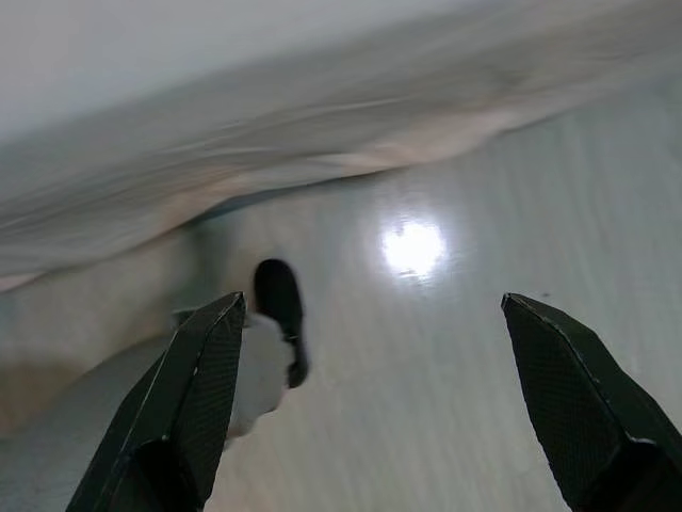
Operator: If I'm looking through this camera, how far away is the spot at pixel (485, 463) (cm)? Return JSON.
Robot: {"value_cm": 63.9}
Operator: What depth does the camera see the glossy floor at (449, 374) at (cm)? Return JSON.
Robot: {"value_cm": 63.6}
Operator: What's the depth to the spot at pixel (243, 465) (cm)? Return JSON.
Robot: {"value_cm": 64.6}
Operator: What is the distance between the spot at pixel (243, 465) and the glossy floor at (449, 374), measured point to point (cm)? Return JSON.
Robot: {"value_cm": 33.8}
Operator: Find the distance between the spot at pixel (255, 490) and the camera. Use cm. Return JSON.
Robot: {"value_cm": 64.7}
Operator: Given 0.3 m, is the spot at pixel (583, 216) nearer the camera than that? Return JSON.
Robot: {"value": false}
